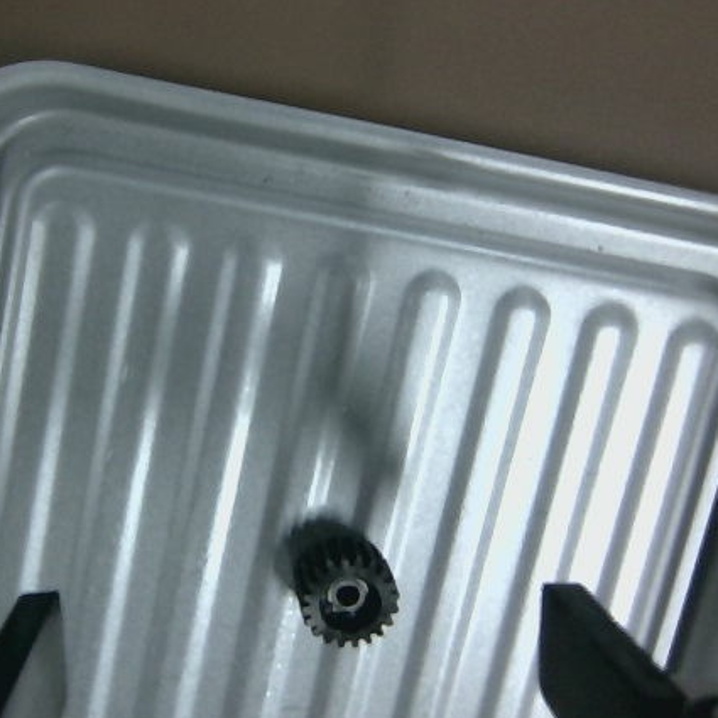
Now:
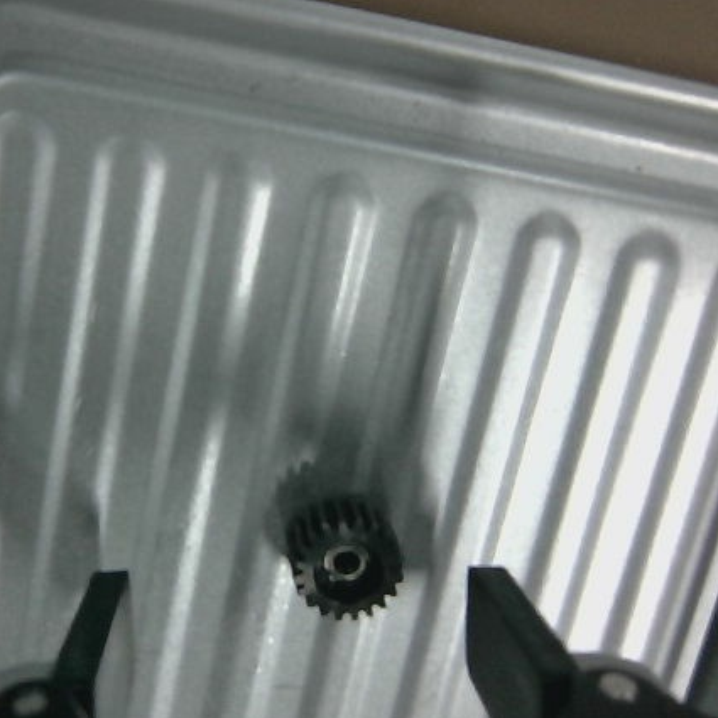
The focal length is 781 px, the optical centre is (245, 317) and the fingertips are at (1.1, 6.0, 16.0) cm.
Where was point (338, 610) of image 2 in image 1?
[341, 639]
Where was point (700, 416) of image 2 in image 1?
[658, 463]
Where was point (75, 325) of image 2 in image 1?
[108, 385]
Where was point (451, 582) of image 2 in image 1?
[441, 611]
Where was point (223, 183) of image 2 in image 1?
[240, 261]
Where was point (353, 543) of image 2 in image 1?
[354, 578]
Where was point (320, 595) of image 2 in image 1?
[325, 625]
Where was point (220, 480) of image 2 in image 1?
[234, 522]
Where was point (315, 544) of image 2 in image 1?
[320, 579]
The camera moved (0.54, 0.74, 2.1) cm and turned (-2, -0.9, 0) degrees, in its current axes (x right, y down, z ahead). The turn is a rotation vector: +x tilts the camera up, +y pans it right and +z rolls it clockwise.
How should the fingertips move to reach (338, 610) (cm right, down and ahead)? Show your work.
In image 1: (341, 639)
Lens distortion: small
With the camera's turn undone = (341, 639) rotated by (2, 0.9, 0) degrees = (352, 608)
Shift in x = 352 - 338 = 14 px
Pixels from centre = 352 - 245 = 107 px
Depth = (focal length · move right - pixels from centre · move ahead) / shift = (781 · 0.54 - 107 · 2.1) / 14 = (421.74 - 224.7) / 14 = 197.04 / 14 = 14.1 cm
Right of the camera = (x - centre x) · depth / focal length = (338 - 245) · 14.1 / 781 = 1.7 cm
Down from the camera = (y - centre y) · depth / focal length = (610 - 317) · 14.1 / 781 = 5.3 cm
Offset = (right, down, depth) - fingertips = (1.7, 5.3, 14.1) - (1.1, 6.0, 16.0) = (0.6, -0.7, -1.9) cm
Between the fingers? yes
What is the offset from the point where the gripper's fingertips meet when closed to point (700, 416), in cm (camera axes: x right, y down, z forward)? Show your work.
In image 1: (658, 463)
Lens distortion: small
With the camera's turn undone = (658, 463) rotated by (2, 0.9, 0) degrees = (671, 436)
Shift in x = 671 - 700 = -29 px
Pixels from centre = 671 - 245 = 426 px
Depth = (focal length · move right - pixels from centre · move ahead) / shift = (781 · 0.54 - 426 · 2.1) / (-29) = (421.74 - 894.6) / (-29) = -472.86 / (-29) = 16.3 cm
Right of the camera = (x - centre x) · depth / focal length = (700 - 245) · 16.3 / 781 = 9.5 cm
Down from the camera = (y - centre y) · depth / focal length = (416 - 317) · 16.3 / 781 = 2.1 cm
Offset = (right, down, depth) - fingertips = (9.5, 2.1, 16.3) - (1.1, 6.0, 16.0) = (8.4, -3.9, 0.3) cm
Between the fingers? no
